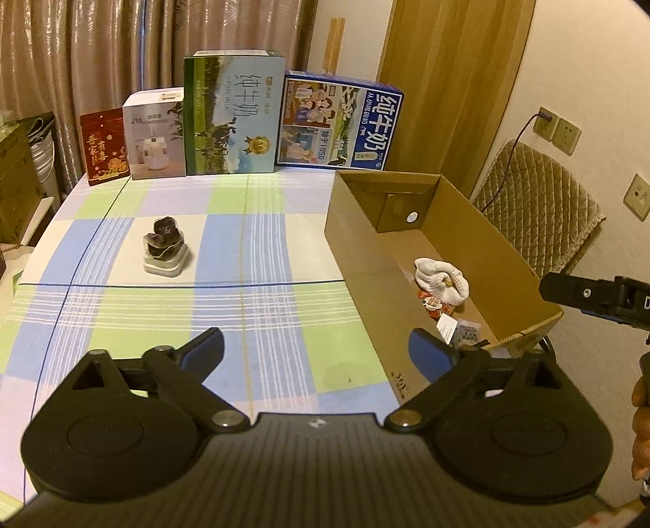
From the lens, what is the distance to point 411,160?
0.866 m

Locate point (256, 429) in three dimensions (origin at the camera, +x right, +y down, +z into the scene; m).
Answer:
(-0.013, 0.037, 0.057)

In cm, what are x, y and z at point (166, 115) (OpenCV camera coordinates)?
(-30.0, -28.4, 50.6)

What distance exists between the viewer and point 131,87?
1094 millimetres

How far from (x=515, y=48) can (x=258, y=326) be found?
3.475ft

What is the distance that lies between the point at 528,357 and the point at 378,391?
285 millimetres

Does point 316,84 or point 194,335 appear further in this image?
point 316,84

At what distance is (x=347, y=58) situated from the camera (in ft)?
2.728

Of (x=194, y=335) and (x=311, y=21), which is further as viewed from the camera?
(x=311, y=21)

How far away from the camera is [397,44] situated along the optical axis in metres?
0.606

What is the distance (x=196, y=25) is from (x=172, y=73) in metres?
0.264

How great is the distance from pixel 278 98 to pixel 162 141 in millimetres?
256

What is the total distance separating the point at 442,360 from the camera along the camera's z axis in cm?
10.2

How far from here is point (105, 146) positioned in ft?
1.658

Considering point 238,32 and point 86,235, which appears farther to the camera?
point 238,32

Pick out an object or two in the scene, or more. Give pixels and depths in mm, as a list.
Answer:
- checked tablecloth (252, 252): 478 mm

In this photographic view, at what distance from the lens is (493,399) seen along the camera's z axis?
0.059 metres

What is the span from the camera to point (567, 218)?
588mm
